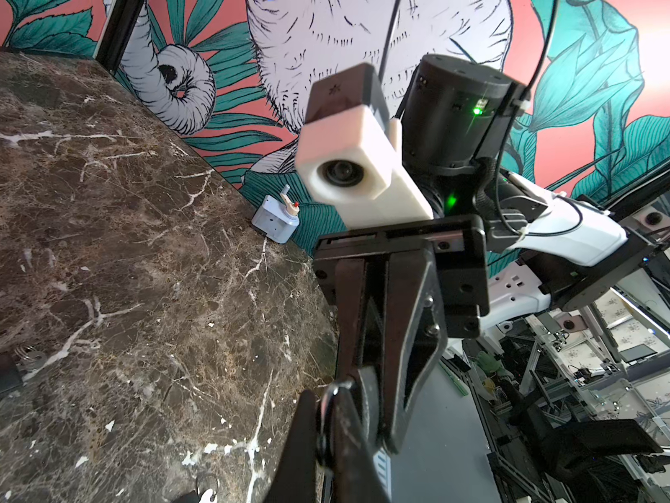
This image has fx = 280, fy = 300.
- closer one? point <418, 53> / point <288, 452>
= point <288, 452>
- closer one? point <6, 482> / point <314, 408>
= point <314, 408>
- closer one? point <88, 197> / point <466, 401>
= point <88, 197>
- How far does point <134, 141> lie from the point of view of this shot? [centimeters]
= 48.5
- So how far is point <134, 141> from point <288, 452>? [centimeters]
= 59.1
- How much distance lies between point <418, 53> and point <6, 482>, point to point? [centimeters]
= 74.0
